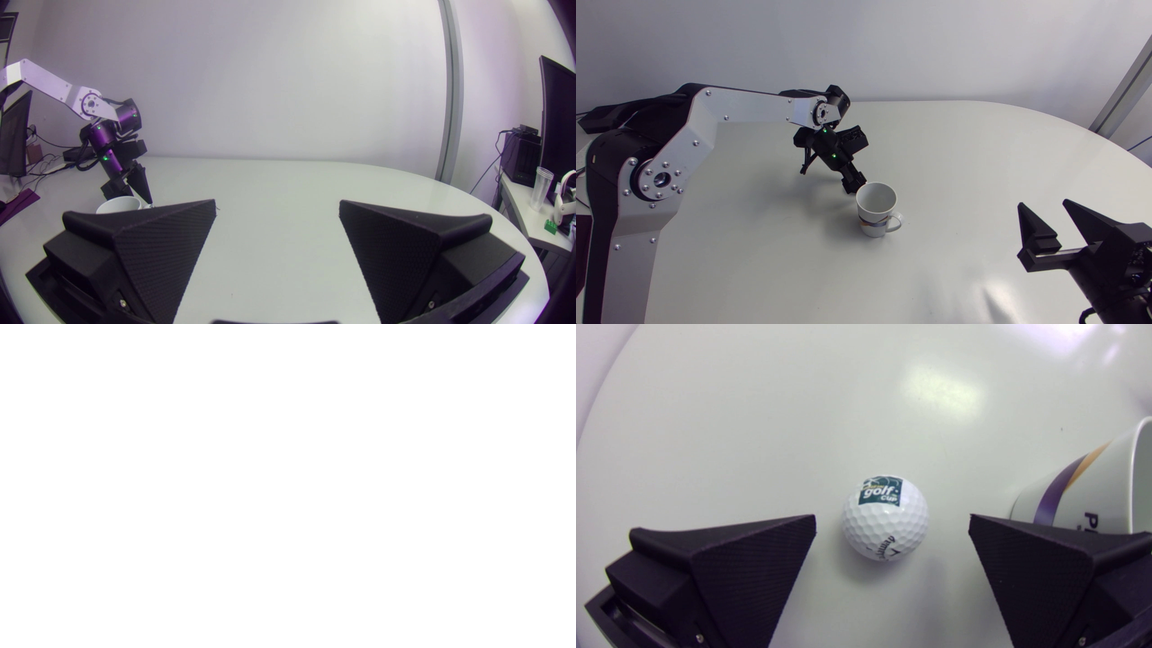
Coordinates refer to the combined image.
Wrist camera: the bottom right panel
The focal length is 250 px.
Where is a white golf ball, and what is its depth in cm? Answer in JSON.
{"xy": [885, 517], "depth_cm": 10.4}
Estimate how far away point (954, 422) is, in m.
0.16
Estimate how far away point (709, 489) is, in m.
0.14
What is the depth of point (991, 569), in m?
0.09
